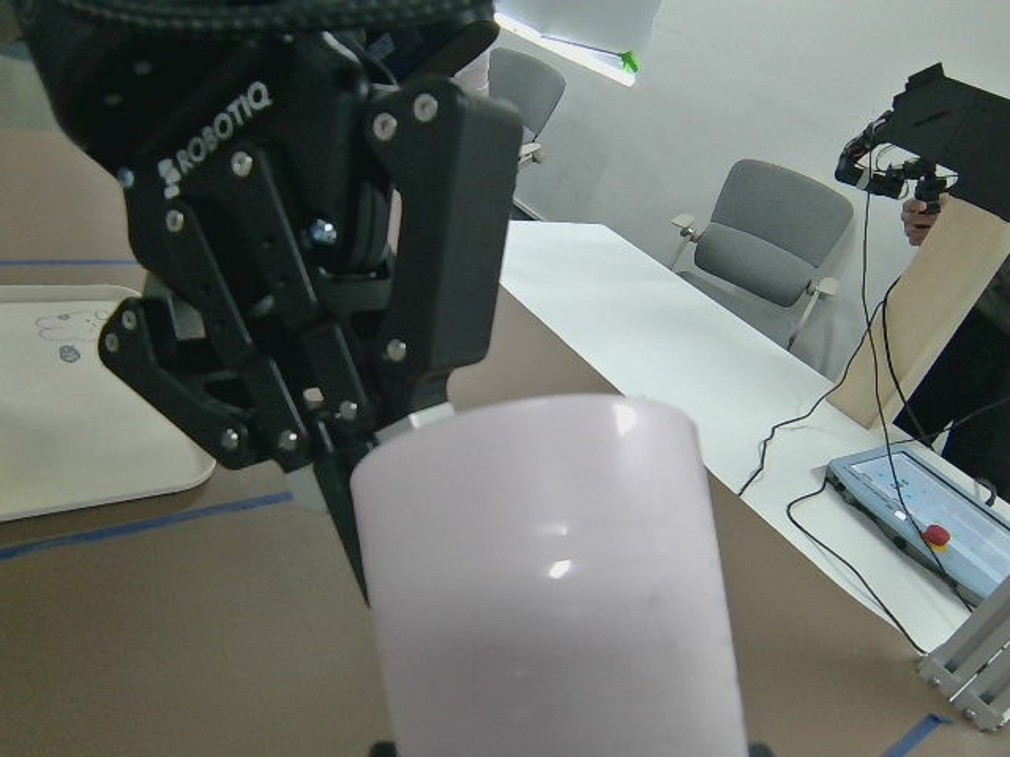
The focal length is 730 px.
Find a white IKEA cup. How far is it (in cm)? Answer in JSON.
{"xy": [542, 552], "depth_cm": 12.2}
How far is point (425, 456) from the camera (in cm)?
13.2
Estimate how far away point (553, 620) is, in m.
0.120
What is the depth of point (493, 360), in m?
0.880
